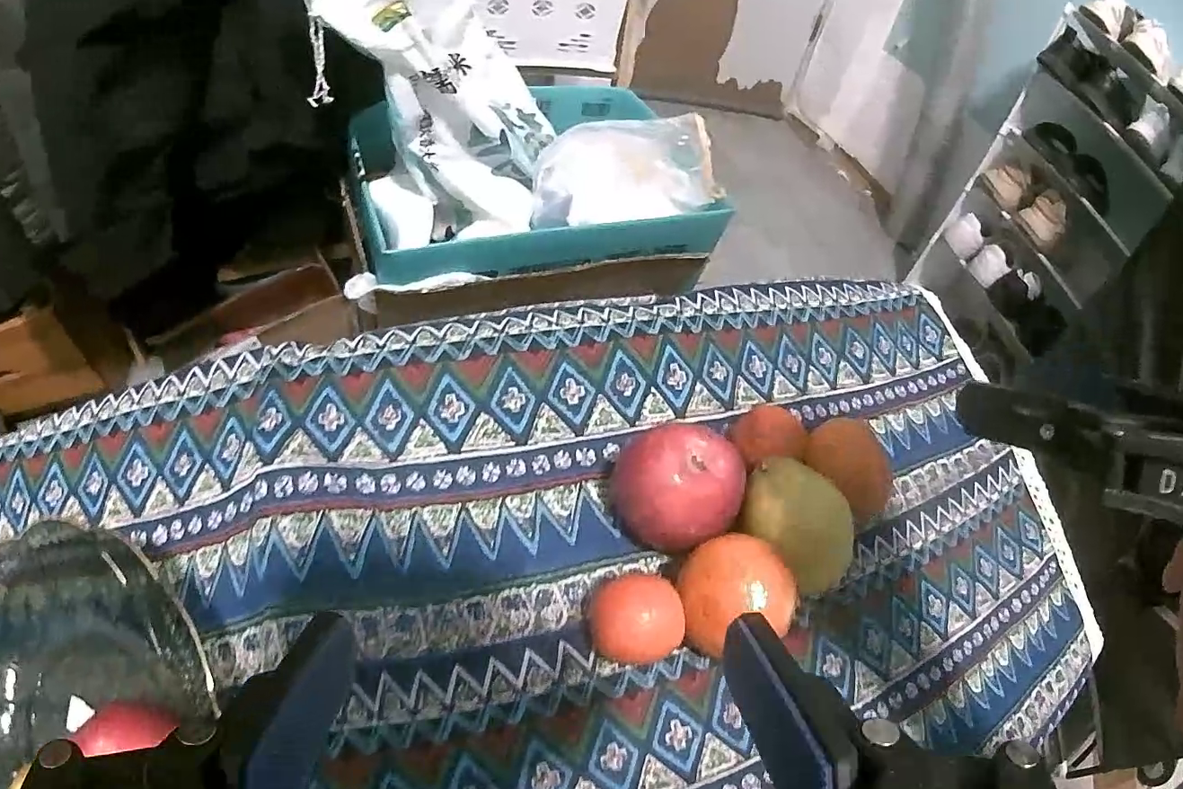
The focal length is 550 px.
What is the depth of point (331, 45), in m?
0.340
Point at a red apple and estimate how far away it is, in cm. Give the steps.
Pixel: (676, 482)
Edges: (618, 514), (741, 454)
Size in pixels = sqrt((741 - 618)**2 + (514 - 454)**2) = 137 px
Actual size ~ 7.2 cm
Distance from the camera = focal length * actual size / size in pixels = 550 * 7.2 / 137 = 28.9 cm
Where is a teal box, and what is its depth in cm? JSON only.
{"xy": [567, 104], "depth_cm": 57.1}
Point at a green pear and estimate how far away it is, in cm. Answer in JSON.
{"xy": [791, 509], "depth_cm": 26.8}
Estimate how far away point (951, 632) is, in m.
0.292
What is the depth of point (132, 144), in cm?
31.4
